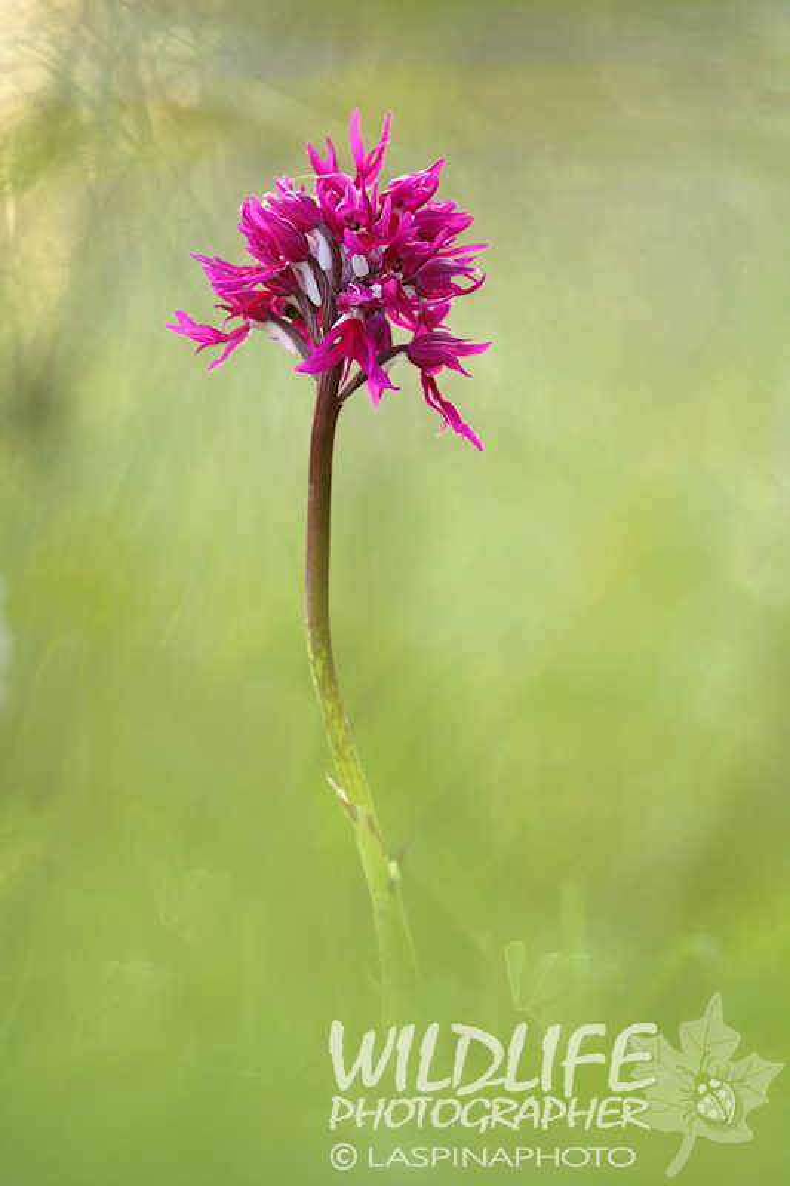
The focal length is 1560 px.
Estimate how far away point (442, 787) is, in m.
0.490
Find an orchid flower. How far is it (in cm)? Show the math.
Pixel: (346, 340)
Edge pixels: (353, 117), (390, 1014)
Apparent span = sqrt((390 - 353)**2 + (1014 - 117)**2) = 898 px
Actual span ~ 21.0 cm
Depth = focal length * actual span / apparent span = 1560 * 21.0 / 898 = 36.5 cm
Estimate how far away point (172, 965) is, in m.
0.455
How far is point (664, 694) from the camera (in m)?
0.490
